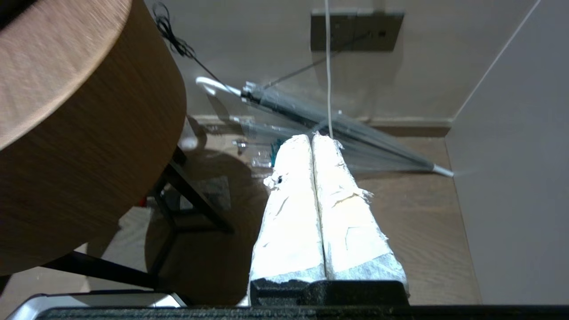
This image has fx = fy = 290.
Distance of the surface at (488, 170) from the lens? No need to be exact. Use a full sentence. Seen from the camera, the surface at (488, 170) lies at a depth of 24 in.
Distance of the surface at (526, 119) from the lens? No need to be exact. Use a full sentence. Seen from the camera, the surface at (526, 119) lies at a depth of 20 in.
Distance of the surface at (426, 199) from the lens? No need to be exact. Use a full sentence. Seen from the camera, the surface at (426, 199) lies at a depth of 30 in.
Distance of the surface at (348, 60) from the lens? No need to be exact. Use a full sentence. Seen from the camera, the surface at (348, 60) lies at a depth of 25 in.
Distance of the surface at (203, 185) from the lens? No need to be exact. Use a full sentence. Seen from the camera, the surface at (203, 185) lies at a depth of 33 in.
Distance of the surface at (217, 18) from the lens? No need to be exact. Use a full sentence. Seen from the camera, the surface at (217, 18) lies at a depth of 22 in.
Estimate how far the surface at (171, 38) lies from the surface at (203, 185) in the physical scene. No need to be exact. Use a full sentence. The distance from the surface at (203, 185) to the surface at (171, 38) is 17 in.
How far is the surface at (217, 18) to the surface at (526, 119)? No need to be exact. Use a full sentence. The estimated distance from the surface at (526, 119) to the surface at (217, 18) is 24 in.
